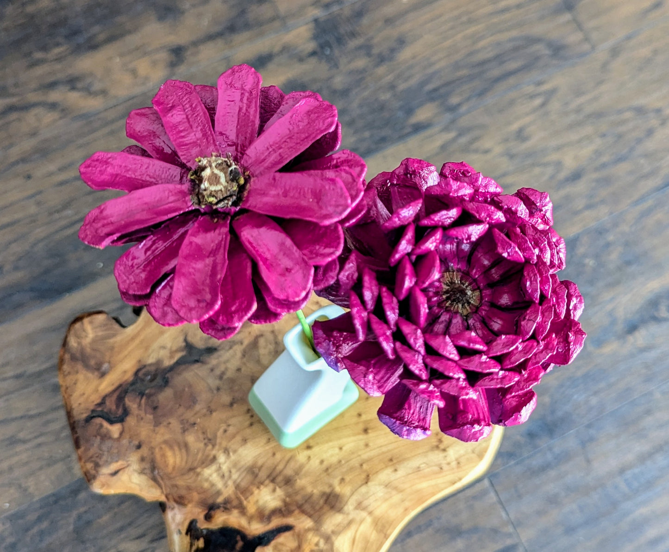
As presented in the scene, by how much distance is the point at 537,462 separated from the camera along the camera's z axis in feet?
2.74

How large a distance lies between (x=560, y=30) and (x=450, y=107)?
233mm

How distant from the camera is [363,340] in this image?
250mm

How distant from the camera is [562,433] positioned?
33.2 inches

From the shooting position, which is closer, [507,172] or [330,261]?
[330,261]

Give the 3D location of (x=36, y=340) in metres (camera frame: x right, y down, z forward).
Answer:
(-0.46, 0.10, 0.83)

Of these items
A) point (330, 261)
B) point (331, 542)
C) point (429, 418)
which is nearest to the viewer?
point (330, 261)

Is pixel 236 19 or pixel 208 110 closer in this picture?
pixel 208 110

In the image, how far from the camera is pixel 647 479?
2.74 ft

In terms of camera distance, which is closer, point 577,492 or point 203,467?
point 203,467

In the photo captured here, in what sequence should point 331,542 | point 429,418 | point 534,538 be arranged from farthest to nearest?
point 534,538 > point 331,542 > point 429,418

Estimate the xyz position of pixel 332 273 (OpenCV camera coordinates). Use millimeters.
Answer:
(-1, -1, 237)

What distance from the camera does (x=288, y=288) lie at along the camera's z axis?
8.6 inches

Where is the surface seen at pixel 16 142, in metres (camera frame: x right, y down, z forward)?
(-0.51, -0.21, 0.88)

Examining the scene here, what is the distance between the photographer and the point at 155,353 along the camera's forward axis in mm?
567

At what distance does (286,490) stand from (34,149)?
2.25 ft

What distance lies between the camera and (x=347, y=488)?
0.54m

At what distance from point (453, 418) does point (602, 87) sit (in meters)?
0.83

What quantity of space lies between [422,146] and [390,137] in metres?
0.05

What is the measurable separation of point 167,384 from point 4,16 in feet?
2.44

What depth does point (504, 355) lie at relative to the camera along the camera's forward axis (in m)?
0.25

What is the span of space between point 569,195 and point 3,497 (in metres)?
0.98

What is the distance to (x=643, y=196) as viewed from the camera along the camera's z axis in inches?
35.0
